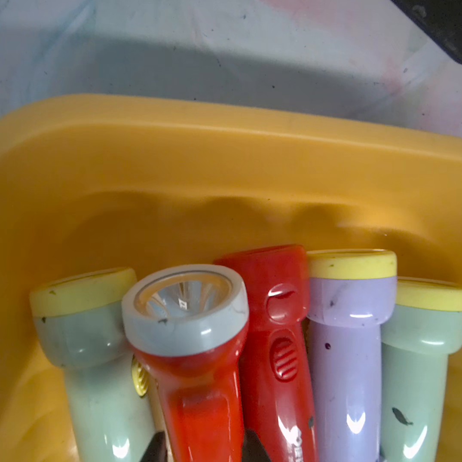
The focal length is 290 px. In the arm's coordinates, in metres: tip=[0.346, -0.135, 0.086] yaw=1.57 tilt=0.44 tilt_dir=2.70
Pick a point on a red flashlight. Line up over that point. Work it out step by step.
Red flashlight: pixel (274, 374)
Where the gripper would land: (199, 419)
Offset right in the picture ≈ 0.038 m
Offset up in the picture ≈ 0.004 m
Picture right, in the arm's axes = (cos(yaw), sin(yaw)) = (cos(1.57), sin(1.57)) = (0.001, 1.000)
Picture up, in the arm's axes = (-sin(yaw), cos(yaw)) = (-1.000, 0.001)
Move = offset right · picture right + offset up · picture up = 0.038 · (0.001, 1.000) + 0.004 · (-1.000, 0.001) = (-0.004, 0.038) m
Goal = tip + move = (0.346, -0.135) + (-0.004, 0.038) = (0.342, -0.097) m
Length of the move = √((-0.004)² + 0.038²) = 0.038 m
Already lined up (within 0.02 m)? 0.038 ≥ 0.02, so no
